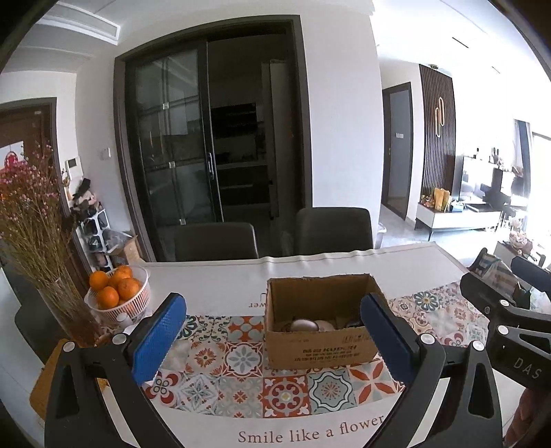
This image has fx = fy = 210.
Input: So how far away from us is the surface at (345, 236) in this picture? Roughly is fine.
Output: 967 millimeters
Input: the surface at (276, 255) or the surface at (218, 372) nearer to camera
Output: the surface at (218, 372)
Input: hey which is further back, the surface at (271, 141) or the surface at (448, 282)
Output: the surface at (271, 141)
Input: How far are the surface at (345, 236) and the surface at (271, 141) from each other? Roughly is fine.
Output: 1084 millimeters
Input: Could you tell me how far apart the surface at (276, 255) and the surface at (121, 143) really are? Roughly is fine.
Output: 1753 millimeters
Input: Length of the straight line joining the surface at (316, 268) and the surface at (448, 282)? Roughly is fine.
Output: 519 millimeters
